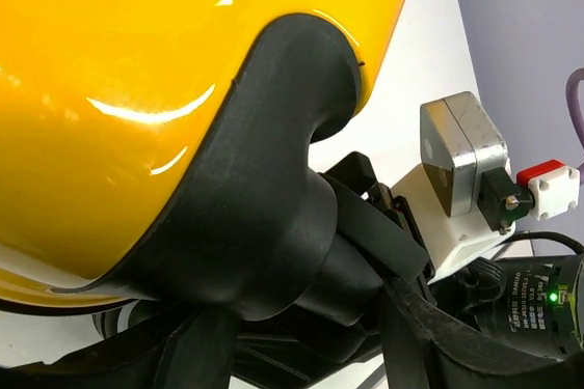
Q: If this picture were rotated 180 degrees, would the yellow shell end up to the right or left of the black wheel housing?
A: right
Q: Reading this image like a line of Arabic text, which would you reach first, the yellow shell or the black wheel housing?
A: the black wheel housing
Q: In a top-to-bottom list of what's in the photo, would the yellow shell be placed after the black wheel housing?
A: no
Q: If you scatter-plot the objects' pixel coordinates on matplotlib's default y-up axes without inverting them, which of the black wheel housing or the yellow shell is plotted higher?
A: the black wheel housing
